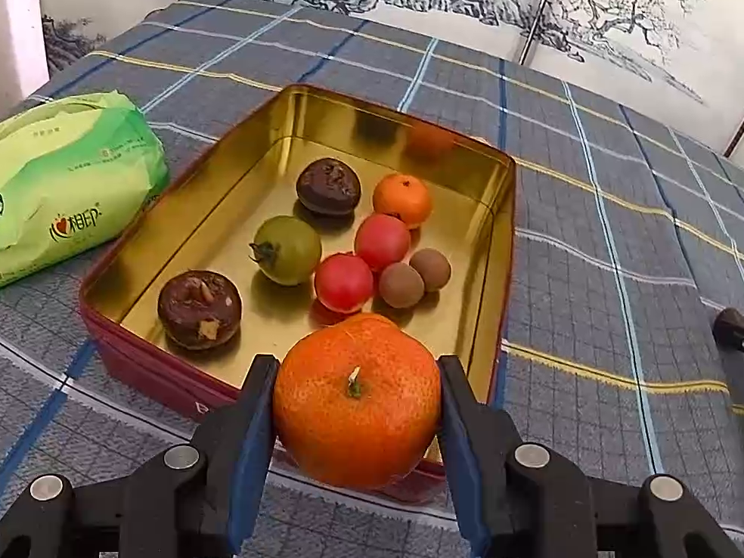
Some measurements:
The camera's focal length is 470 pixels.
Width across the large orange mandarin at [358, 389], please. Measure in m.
My estimate is 0.037 m.
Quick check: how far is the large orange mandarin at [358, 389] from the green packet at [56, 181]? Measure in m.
~0.208 m
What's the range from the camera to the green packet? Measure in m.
Roughly 0.209 m.
